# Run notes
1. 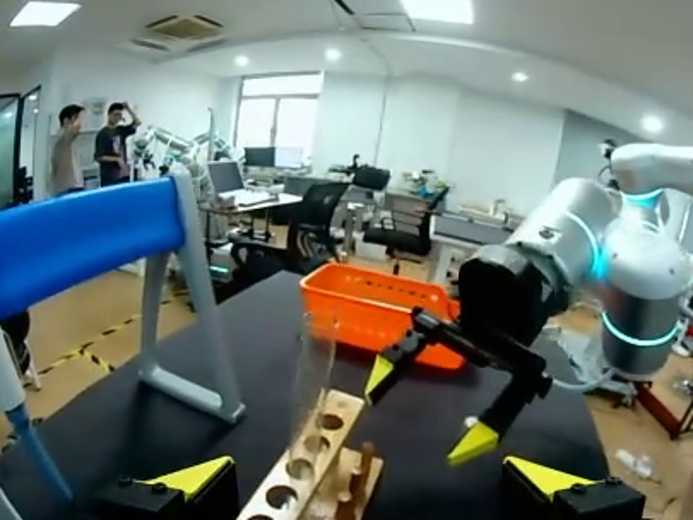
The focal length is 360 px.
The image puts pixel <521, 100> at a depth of 4.49 meters.
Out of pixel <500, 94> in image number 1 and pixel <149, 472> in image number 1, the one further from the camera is pixel <500, 94> in image number 1.
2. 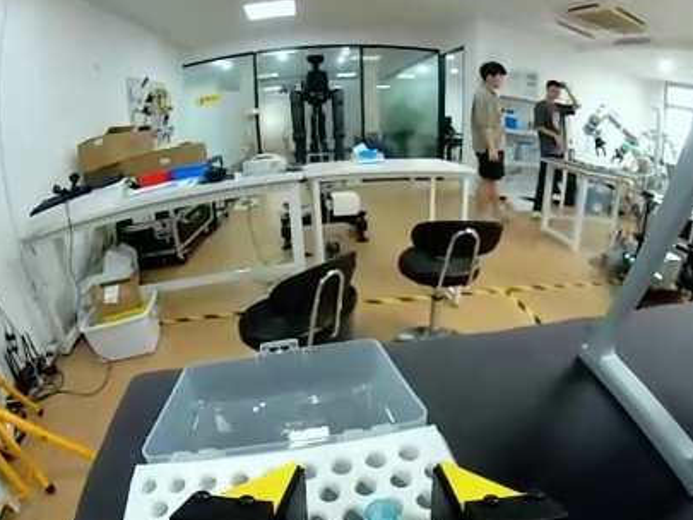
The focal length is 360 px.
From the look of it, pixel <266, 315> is 1.11 meters from the camera.
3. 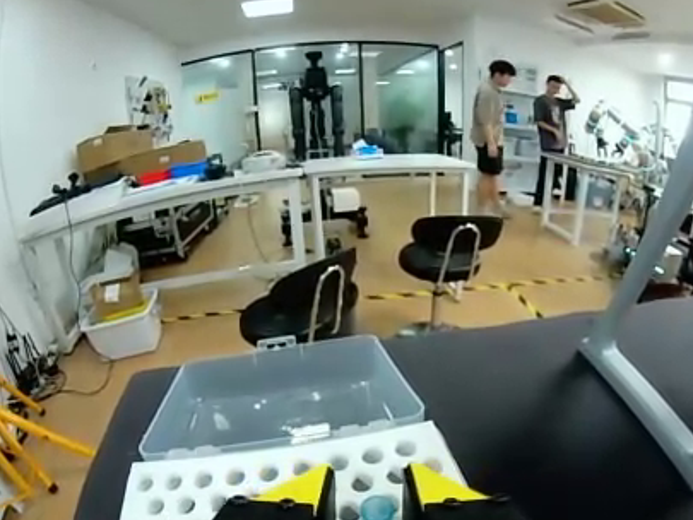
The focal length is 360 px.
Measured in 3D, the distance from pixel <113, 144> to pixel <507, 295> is 2.97 meters.
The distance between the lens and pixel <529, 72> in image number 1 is 3.48 meters.
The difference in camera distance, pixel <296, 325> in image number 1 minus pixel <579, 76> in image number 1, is -2.35 meters.
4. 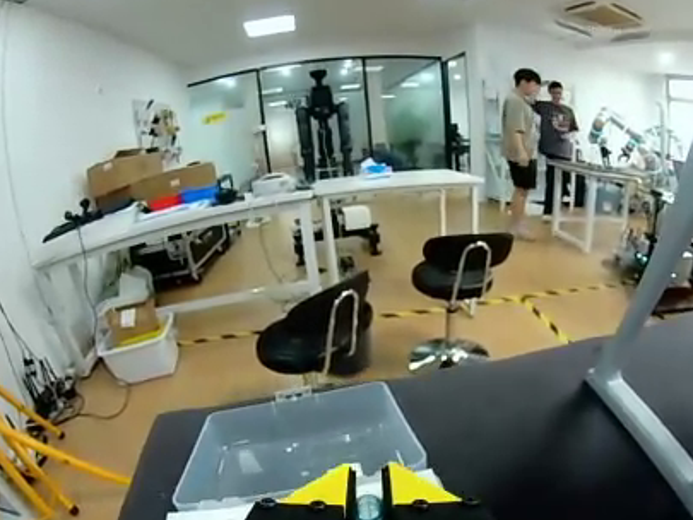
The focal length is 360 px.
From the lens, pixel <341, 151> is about 3.00 meters away.
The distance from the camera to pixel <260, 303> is 2.31 meters.
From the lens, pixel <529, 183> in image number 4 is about 2.92 meters away.
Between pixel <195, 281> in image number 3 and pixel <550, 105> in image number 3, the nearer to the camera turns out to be pixel <195, 281> in image number 3.
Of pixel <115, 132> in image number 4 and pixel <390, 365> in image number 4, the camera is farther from pixel <115, 132> in image number 4.
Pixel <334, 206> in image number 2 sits 3.03 meters from the camera.
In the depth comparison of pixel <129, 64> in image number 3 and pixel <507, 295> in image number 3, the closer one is pixel <507, 295> in image number 3.
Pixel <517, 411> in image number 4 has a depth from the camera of 0.24 meters.
